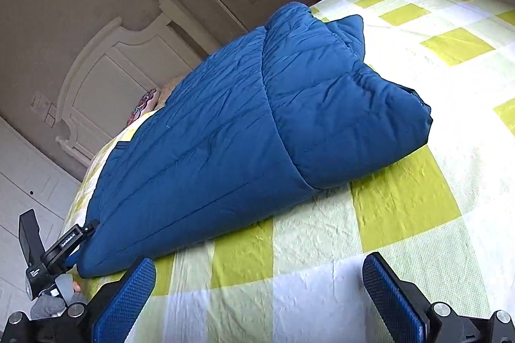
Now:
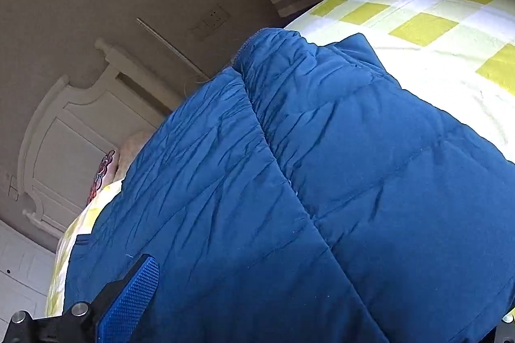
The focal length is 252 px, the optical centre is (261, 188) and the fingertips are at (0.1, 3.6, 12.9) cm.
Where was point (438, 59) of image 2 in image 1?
[398, 34]
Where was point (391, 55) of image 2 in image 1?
[371, 31]
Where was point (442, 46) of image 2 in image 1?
[408, 26]
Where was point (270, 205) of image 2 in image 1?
[252, 95]
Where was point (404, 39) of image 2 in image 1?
[386, 20]
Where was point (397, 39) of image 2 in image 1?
[381, 20]
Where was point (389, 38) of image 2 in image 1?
[377, 19]
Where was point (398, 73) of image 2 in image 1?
[368, 42]
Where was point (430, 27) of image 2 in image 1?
[410, 14]
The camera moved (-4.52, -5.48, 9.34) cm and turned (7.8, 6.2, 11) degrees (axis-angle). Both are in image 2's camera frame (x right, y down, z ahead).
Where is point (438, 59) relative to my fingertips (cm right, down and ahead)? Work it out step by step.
Match in image 1: (398, 34)
Lens distortion: too large to triangulate
Estimated depth ≈ 13.8 cm
Right of the camera ≈ 13.6 cm
Down from the camera ≈ -9.9 cm
Offset = (right, down, depth) − fingertips = (13.6, -9.9, 13.8) − (0.1, 3.6, 12.9) = (13.5, -13.5, 0.9) cm
If I closed now, would that point be between the fingertips? no
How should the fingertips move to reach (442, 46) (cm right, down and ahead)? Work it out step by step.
Match in image 1: (408, 26)
Lens distortion: too large to triangulate
Estimated depth ≈ 14.0 cm
Right of the camera ≈ 14.8 cm
Down from the camera ≈ -11.6 cm
Offset = (right, down, depth) − fingertips = (14.8, -11.6, 14.0) − (0.1, 3.6, 12.9) = (14.7, -15.2, 1.1) cm
If I closed now, would that point be between the fingertips? no
